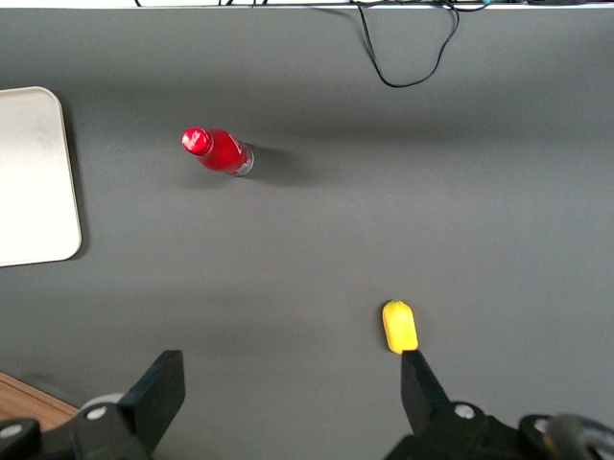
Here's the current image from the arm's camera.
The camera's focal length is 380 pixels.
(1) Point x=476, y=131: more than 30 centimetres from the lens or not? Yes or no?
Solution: Yes.
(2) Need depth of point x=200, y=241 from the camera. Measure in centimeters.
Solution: 61.1 centimetres.
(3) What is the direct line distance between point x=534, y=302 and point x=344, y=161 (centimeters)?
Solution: 38.2 centimetres.
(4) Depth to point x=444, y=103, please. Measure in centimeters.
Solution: 58.8 centimetres.
